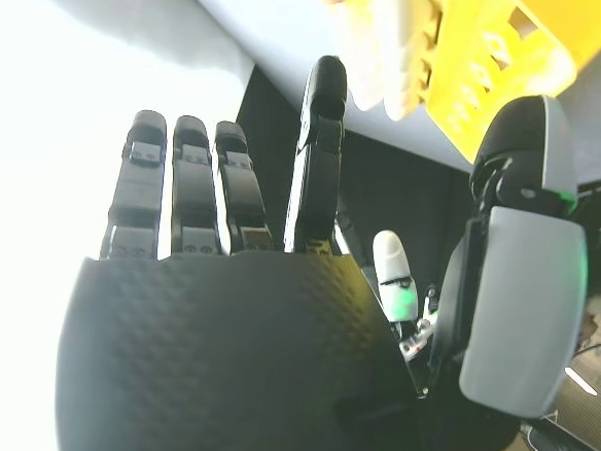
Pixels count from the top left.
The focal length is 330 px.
Input: Does the spot at pixel (408,18) appear deeper in the image than the spot at pixel (292,7)?
A) No
B) Yes
Output: A
Input: Does the spot at pixel (74,150) appear deeper in the image than the spot at pixel (24,15)?
A) Yes
B) No
Output: A
Input: Does the spot at pixel (192,5) appear deeper in the image than the spot at pixel (63,108)?
A) No
B) Yes
Output: B
Input: The spot at pixel (292,7) from the spot at pixel (192,5), distance?
A) 0.734 m
B) 1.509 m
C) 0.174 m
D) 0.357 m
Output: C
Input: Tell me how far into the scene the spot at pixel (46,35) sits, measured from the camera.
A) 1.400 m
B) 0.153 m
C) 0.320 m
D) 0.669 m
Output: C
